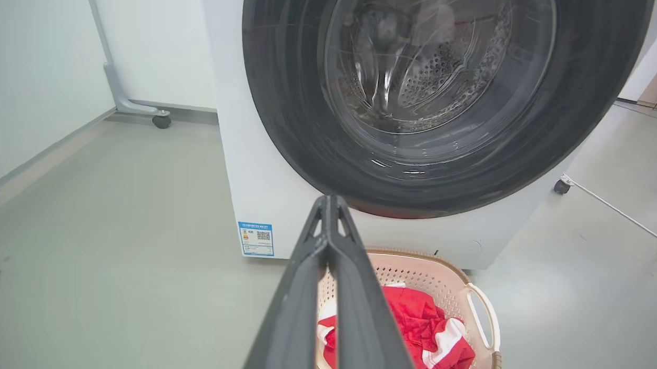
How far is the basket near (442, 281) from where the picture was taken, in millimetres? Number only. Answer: 472
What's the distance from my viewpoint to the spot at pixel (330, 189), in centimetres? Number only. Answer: 39.6
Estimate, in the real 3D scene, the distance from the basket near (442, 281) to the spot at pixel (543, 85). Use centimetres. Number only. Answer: 34.9
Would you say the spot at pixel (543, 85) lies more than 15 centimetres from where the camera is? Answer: Yes
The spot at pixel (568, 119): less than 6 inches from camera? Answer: No
